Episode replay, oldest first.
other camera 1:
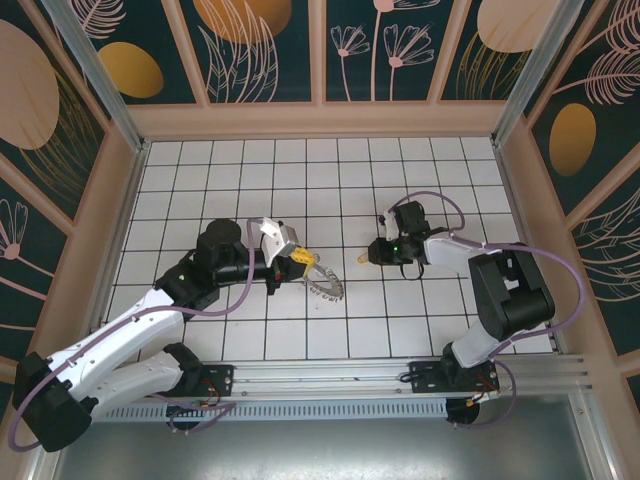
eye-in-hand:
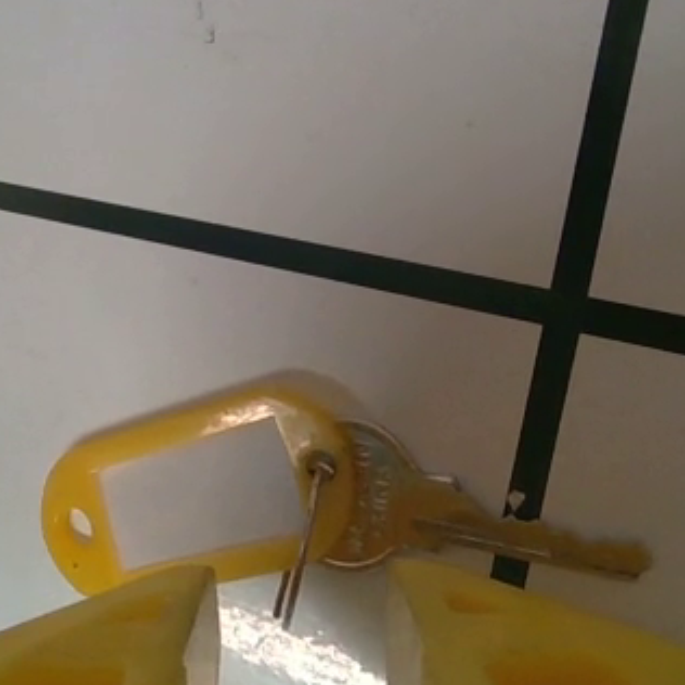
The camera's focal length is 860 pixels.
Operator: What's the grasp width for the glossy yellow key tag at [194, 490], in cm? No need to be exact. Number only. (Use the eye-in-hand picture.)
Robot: 2
